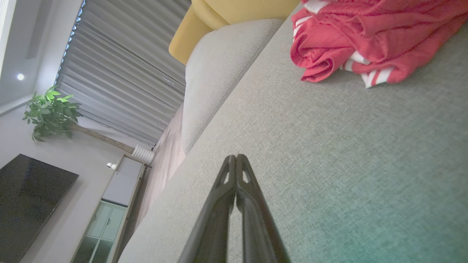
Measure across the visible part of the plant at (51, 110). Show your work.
Actual size ≈ 69.5 cm
Opposite edges: (49, 89), (54, 134)
Size in the image = √((54 − 49)² + (134 − 89)²) = 45 px
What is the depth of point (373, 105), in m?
0.127
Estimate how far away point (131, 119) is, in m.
3.692
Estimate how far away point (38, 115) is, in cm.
246.0
